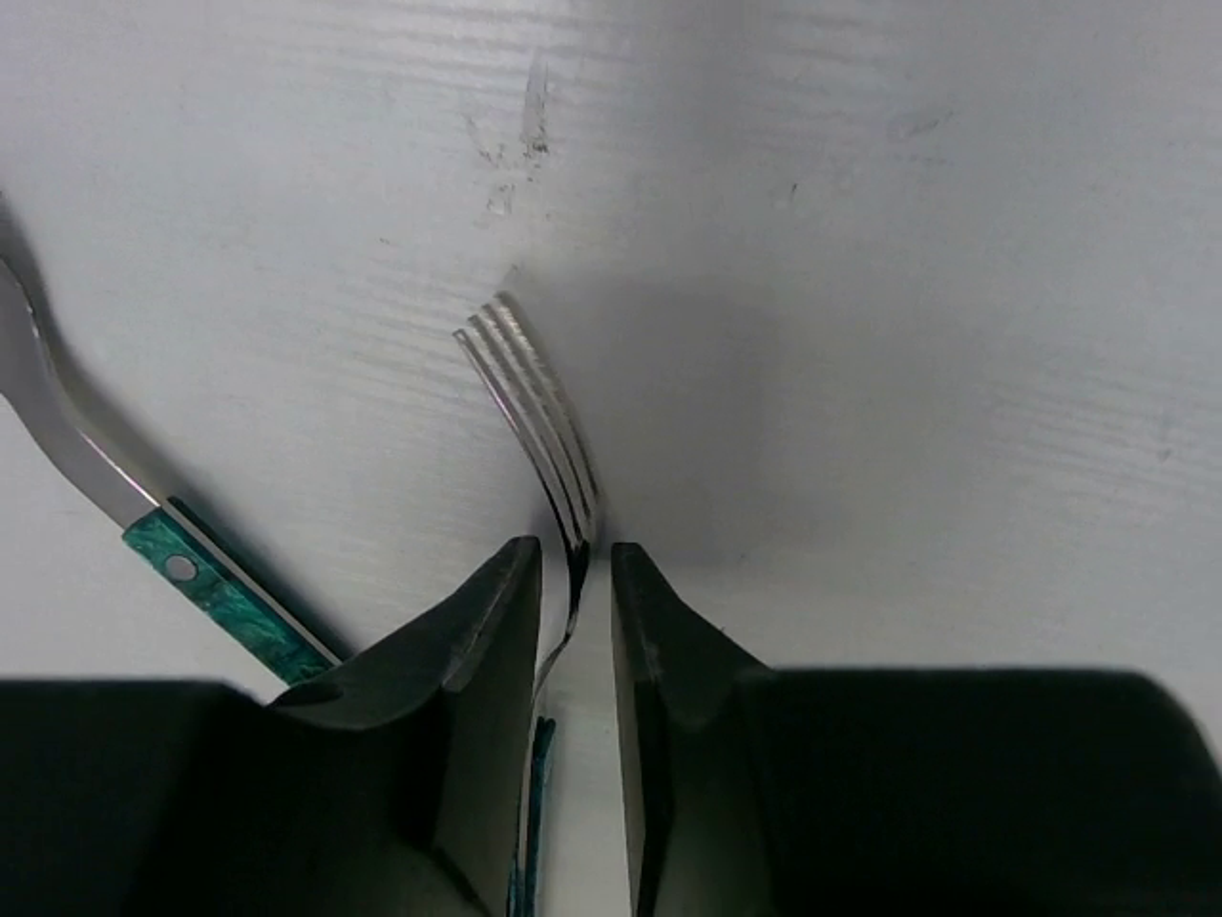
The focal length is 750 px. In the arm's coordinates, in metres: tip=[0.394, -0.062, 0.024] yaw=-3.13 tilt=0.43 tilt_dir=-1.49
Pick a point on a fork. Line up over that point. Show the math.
Fork: at (493, 339)
Spot straight below the gripper: (577, 542)
Offset right in the picture: about -0.015 m
Offset up in the picture: about 0.043 m
Picture right, in the arm's axes = (cos(yaw), sin(yaw)) = (cos(-3.13), sin(-3.13)) = (-1.000, -0.012)
Picture up, in the arm's axes = (-sin(yaw), cos(yaw)) = (0.012, -1.000)
Move = offset right * picture right + offset up * picture up = -0.015 * (-1.000, -0.012) + 0.043 * (0.012, -1.000) = (0.016, -0.043) m
Target = tip + move = (0.394, -0.062) + (0.016, -0.043) = (0.410, -0.105) m
Distance to move = sqrt(0.016^2 + (-0.043)^2) = 0.046 m
Lined up before the move (within 0.02 m)? 0.046 >= 0.02, so no
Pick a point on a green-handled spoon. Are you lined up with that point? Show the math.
Green-handled spoon: at (163, 533)
Spot straight below the gripper: (577, 542)
Offset right in the picture: about -0.083 m
Offset up in the picture: about 0.004 m
Picture right, in the arm's axes = (cos(yaw), sin(yaw)) = (cos(-3.13), sin(-3.13)) = (-1.000, -0.012)
Picture up, in the arm's axes = (-sin(yaw), cos(yaw)) = (0.012, -1.000)
Move = offset right * picture right + offset up * picture up = -0.083 * (-1.000, -0.012) + 0.004 * (0.012, -1.000) = (0.083, -0.003) m
Target = tip + move = (0.394, -0.062) + (0.083, -0.003) = (0.477, -0.065) m
Distance to move = sqrt(0.083^2 + (-0.003)^2) = 0.083 m
Lined up (within 0.02 m)? 0.083 >= 0.02, so no
